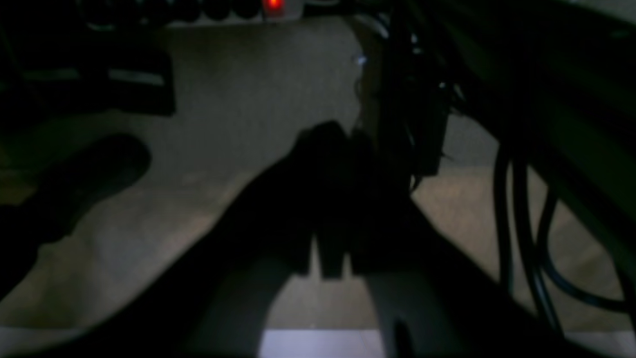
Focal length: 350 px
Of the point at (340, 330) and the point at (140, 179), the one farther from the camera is the point at (340, 330).
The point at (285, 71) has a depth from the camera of 25.4in.
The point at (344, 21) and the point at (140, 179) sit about 20.7in from each other.
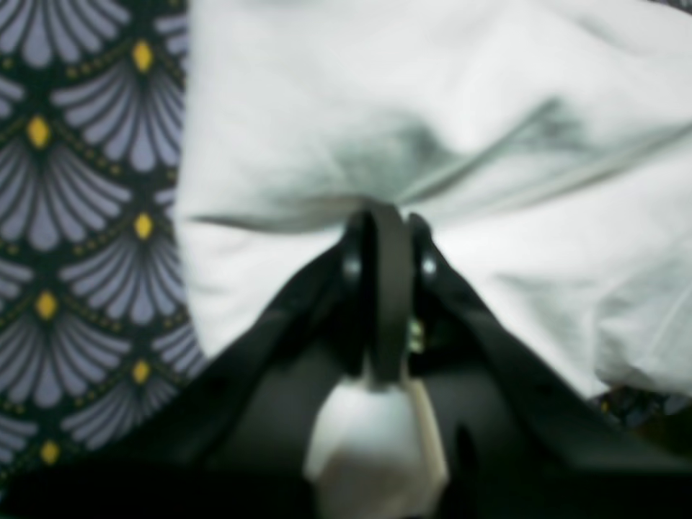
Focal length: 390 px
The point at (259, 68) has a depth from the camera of 3.9in.
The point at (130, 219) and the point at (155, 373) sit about 1.6in from each other.
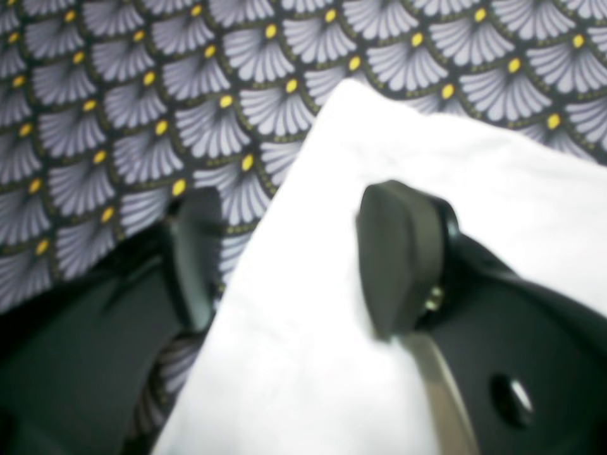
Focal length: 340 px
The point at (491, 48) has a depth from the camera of 5.6in.
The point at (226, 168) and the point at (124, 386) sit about 3.3in from each other.
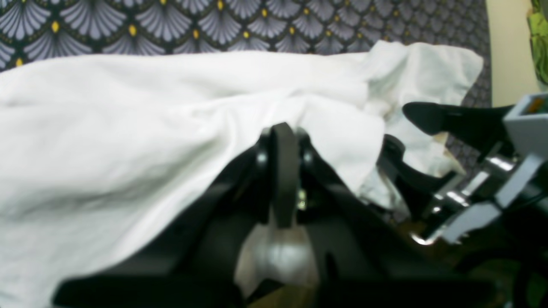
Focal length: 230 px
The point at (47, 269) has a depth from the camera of 4.6in.
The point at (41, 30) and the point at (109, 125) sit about 2.4in from each other.
